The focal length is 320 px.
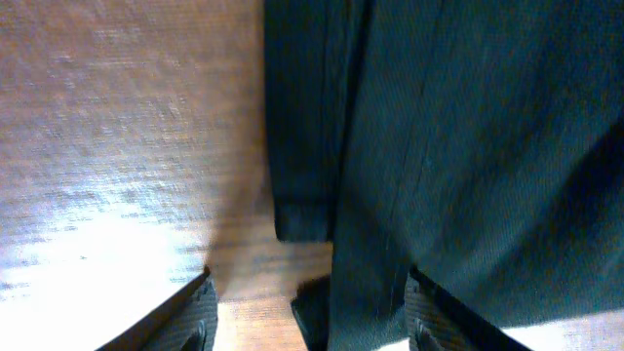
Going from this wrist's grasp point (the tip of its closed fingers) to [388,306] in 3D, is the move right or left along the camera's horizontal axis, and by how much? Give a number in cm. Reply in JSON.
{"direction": "right", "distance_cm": 2.4}

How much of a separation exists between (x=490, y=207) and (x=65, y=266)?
124mm

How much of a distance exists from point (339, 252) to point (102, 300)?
0.076 metres

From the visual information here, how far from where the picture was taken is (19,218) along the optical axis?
85 mm

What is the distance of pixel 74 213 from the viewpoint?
3.35 inches

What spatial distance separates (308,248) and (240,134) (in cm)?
3.9

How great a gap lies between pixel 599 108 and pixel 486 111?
28 mm

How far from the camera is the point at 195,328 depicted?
0.258 feet

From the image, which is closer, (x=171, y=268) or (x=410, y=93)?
(x=410, y=93)

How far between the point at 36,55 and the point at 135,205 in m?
0.040

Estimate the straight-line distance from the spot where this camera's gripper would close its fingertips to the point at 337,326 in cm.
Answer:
1.6

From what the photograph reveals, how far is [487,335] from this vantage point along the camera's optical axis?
0.058m

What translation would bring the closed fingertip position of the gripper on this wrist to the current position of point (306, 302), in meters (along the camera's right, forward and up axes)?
(-0.001, 0.005, -0.007)

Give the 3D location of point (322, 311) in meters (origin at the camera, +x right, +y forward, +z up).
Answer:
(0.003, 0.099, -0.042)

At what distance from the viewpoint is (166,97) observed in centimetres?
7.5

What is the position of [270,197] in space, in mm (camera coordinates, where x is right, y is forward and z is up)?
(-12, 87, -6)

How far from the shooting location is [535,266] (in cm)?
9.6

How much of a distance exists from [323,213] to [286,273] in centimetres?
2.6

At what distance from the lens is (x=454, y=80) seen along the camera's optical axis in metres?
0.074

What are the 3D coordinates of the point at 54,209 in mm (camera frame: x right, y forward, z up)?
(-70, 84, -9)

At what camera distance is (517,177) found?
3.35 inches

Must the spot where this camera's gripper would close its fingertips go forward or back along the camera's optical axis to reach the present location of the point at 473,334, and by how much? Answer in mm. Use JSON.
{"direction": "back", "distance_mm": 36}

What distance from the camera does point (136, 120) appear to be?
3.00 inches

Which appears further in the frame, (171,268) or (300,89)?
(171,268)
